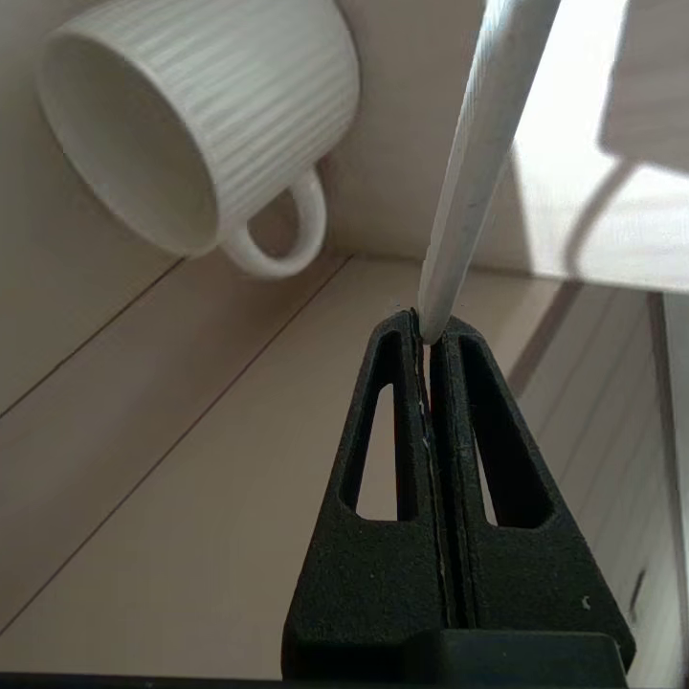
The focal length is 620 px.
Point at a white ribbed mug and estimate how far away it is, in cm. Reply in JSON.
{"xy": [197, 89], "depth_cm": 20.4}
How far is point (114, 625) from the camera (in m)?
0.227
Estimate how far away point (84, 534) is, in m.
0.261
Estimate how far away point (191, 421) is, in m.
0.295
